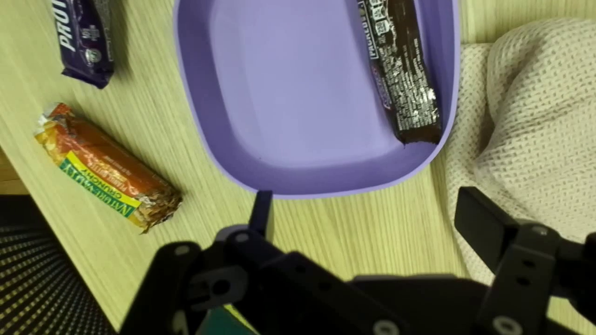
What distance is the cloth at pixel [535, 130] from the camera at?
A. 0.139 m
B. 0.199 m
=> B
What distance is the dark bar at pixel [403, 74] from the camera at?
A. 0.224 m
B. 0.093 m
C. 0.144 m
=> A
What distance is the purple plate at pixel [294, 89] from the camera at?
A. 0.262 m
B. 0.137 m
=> A
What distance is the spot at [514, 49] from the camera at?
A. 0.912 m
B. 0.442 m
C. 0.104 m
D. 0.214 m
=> D
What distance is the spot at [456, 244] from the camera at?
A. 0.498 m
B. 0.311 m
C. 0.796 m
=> B
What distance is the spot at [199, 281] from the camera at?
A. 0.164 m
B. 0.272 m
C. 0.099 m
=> C
